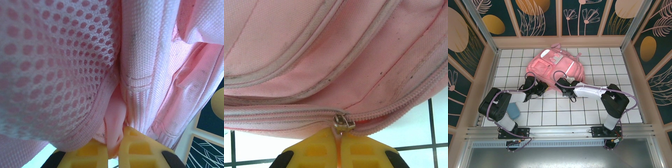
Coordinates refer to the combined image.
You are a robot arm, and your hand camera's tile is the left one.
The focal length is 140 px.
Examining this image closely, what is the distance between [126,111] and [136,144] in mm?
20

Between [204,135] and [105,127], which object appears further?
[204,135]

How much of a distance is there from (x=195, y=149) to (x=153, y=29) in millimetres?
759

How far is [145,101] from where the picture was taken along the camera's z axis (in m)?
0.078

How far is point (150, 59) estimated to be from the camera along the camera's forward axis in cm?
6.3

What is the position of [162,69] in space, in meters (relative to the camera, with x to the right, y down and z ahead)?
(0.026, -0.008, 0.071)

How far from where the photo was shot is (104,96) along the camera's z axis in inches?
2.70

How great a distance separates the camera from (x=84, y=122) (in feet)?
0.201

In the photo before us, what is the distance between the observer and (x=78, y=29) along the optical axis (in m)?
0.055

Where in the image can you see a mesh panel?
[52, 63]

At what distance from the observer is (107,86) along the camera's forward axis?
0.070 m

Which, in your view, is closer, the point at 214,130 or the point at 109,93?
the point at 109,93

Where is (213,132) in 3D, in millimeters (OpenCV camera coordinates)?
(465, 216, 621)

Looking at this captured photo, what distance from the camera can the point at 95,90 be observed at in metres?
0.066

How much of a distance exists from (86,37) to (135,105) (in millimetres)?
45

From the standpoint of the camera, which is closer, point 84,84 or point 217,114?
point 84,84

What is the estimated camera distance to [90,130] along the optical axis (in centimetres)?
6.3
